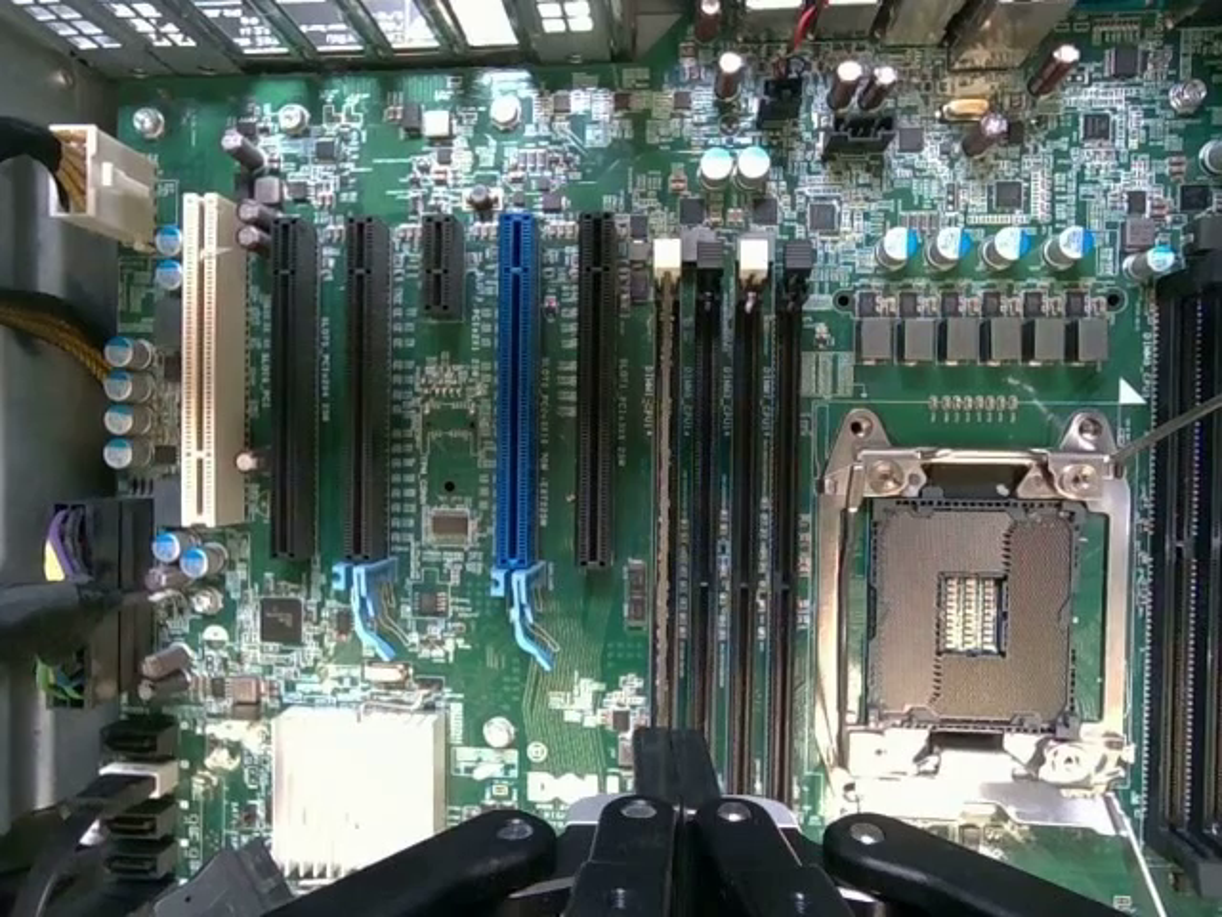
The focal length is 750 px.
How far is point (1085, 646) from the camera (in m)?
0.189
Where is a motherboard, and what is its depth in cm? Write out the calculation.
Location: (694, 386)
Opposite edges: (109, 451), (1165, 459)
Apparent span = √((1165 − 109)² + (459 − 451)²) = 1056 px
Real span ≈ 27.3 cm
Distance = focal length × real span / apparent span = 750 × 27.3 / 1056 = 19.4 cm
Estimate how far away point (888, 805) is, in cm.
18.8
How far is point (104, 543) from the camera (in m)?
0.191
